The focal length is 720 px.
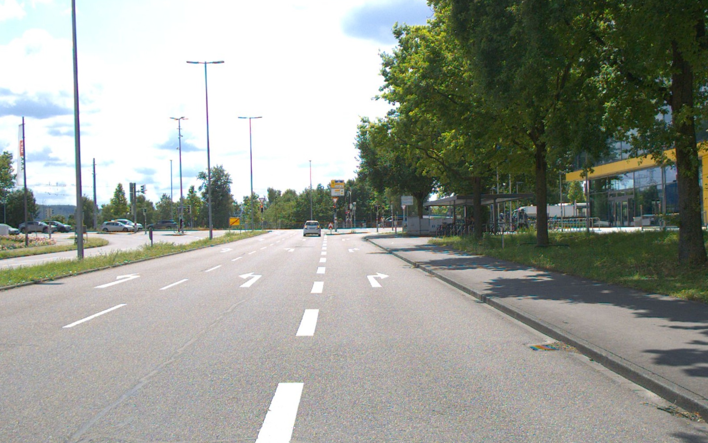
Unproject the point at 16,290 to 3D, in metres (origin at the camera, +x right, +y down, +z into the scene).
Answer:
(-7.93, 1.55, 17.15)

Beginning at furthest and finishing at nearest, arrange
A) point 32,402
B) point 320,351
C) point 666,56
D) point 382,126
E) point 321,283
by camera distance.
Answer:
point 382,126
point 321,283
point 666,56
point 320,351
point 32,402

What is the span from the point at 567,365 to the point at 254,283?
12.0 metres

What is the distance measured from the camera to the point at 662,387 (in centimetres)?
650

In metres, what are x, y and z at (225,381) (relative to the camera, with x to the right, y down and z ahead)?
(-1.28, 1.52, 7.19)

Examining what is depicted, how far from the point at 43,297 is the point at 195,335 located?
22.8ft

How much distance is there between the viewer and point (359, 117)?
4046cm

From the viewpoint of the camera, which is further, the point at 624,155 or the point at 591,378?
the point at 624,155

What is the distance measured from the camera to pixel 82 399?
6.39 metres

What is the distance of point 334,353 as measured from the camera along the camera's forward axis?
8.77m

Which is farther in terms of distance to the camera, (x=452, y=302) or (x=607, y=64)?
(x=607, y=64)

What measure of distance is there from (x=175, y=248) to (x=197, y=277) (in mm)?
17967

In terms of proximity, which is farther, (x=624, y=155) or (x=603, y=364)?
(x=624, y=155)

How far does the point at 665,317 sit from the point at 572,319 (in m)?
1.31

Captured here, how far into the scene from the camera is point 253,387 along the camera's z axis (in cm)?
694

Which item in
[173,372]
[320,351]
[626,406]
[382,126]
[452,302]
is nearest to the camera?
[626,406]

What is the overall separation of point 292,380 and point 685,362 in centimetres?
400

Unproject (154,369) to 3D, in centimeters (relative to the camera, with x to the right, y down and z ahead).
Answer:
(-215, 153, 784)

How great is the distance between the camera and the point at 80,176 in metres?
24.5

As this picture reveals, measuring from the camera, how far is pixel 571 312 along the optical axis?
435 inches

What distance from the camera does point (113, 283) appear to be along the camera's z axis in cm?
1871

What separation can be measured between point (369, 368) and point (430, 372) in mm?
723

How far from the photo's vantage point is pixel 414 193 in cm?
6562
